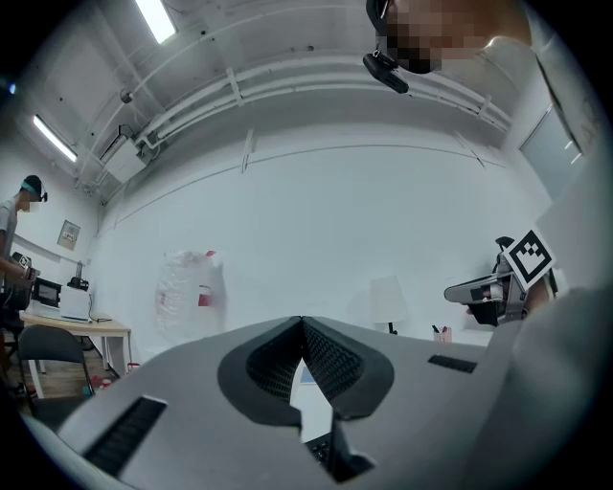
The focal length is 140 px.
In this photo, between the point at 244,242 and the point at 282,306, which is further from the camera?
the point at 244,242

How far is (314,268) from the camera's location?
725 mm

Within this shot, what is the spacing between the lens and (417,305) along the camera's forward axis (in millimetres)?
584

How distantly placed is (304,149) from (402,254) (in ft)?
3.458

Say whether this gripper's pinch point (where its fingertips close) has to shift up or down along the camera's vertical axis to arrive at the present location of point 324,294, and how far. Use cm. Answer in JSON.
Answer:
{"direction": "down", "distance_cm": 18.9}

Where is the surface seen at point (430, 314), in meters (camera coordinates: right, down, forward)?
(0.637, 0.358, 0.555)

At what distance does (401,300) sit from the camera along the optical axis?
1.594 ft

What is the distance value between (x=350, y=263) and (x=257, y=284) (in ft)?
1.630

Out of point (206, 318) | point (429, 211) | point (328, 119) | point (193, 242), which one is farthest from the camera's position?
point (328, 119)

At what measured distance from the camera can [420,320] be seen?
55.6cm

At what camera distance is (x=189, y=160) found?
134.4 centimetres

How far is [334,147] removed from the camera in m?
1.033

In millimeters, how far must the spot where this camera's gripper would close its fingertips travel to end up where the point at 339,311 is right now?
607

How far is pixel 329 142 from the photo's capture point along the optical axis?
106.4 centimetres

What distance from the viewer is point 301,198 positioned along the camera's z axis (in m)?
0.888

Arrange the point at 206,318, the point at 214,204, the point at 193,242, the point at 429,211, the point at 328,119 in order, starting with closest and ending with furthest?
1. the point at 206,318
2. the point at 429,211
3. the point at 193,242
4. the point at 214,204
5. the point at 328,119

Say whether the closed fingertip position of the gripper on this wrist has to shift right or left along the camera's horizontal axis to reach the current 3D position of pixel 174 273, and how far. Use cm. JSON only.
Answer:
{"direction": "left", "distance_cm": 60.4}

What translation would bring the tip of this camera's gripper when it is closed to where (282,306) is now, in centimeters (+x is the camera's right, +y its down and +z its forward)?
(-12.3, 25.6, 56.5)

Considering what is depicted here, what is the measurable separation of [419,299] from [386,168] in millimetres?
885

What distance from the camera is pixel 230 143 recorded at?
1.296 metres

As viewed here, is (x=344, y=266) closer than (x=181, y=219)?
Yes

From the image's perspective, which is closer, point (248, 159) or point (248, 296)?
point (248, 296)

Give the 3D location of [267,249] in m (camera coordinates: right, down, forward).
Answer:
(-0.211, 0.028, 0.795)

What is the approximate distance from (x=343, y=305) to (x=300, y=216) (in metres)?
0.540

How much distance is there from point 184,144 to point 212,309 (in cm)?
245.4

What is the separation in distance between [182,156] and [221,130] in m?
0.646

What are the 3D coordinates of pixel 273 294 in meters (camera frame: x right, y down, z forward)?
(-0.162, 0.255, 0.703)
